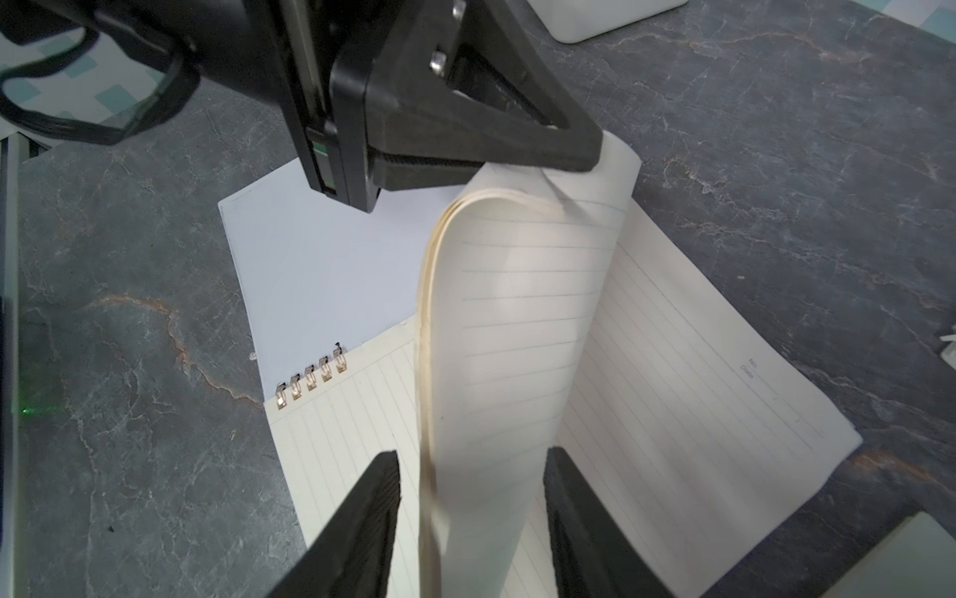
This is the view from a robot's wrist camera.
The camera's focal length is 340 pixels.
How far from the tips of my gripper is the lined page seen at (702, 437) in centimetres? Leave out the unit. 14.9
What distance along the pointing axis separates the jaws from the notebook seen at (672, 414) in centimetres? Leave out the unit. 7.3
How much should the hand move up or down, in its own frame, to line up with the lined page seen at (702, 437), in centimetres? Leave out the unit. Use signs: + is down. 5.6
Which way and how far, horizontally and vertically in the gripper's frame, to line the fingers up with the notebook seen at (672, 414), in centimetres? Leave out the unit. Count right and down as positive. 10.9, 5.1
